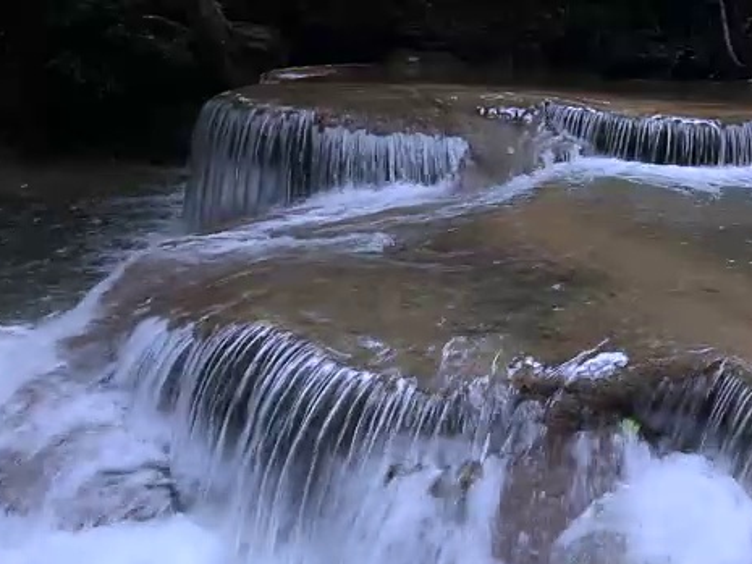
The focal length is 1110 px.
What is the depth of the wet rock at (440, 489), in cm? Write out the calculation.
Opposite edges: (384, 476), (481, 476)
Physical size ≈ 34.0 cm
Apparent size = 481 - 384 = 97 px
Distance = focal length × physical size / apparent size = 1110 × 34.0 / 97 = 389.1 cm
